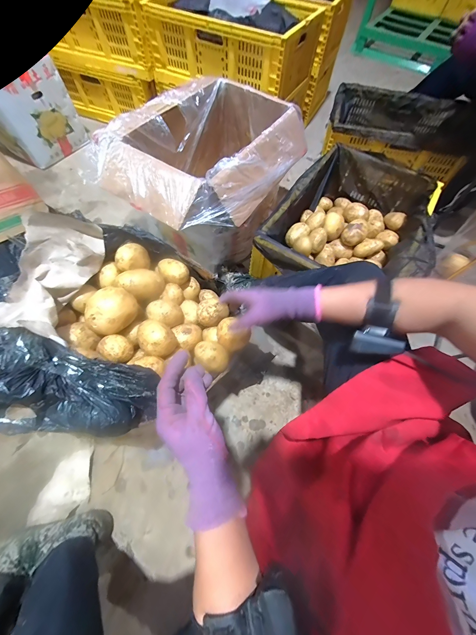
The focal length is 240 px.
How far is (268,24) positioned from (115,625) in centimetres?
182.7

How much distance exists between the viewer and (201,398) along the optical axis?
256 millimetres

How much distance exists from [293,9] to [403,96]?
0.67m

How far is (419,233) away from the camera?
0.72 m

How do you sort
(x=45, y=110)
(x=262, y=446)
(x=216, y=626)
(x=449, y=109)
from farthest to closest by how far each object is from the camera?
(x=449, y=109)
(x=45, y=110)
(x=262, y=446)
(x=216, y=626)

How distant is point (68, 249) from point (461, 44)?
141.3 centimetres

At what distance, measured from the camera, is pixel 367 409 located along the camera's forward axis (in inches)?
14.32

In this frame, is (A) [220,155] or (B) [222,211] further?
(A) [220,155]

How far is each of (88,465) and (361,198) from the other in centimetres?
130.0

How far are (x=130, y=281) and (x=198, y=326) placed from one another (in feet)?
0.55

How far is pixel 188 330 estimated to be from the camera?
20.66 inches

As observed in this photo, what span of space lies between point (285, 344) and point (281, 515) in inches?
18.71

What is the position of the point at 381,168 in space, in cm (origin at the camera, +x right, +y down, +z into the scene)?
(54.4, -56.5, 92.1)

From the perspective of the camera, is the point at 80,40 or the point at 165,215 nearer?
the point at 165,215

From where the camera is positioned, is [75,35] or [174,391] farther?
[75,35]

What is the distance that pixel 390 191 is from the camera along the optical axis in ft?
3.16

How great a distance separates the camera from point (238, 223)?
2.041 feet

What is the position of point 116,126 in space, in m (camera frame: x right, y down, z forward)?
(-0.314, -0.493, 0.625)

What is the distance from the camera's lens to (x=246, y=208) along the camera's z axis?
0.63 m

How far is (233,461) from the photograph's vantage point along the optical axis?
618mm

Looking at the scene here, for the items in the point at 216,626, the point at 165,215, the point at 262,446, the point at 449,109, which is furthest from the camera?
the point at 449,109

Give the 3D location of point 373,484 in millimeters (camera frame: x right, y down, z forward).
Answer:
(162, 200, 291)

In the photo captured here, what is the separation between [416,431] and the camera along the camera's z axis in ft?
1.06
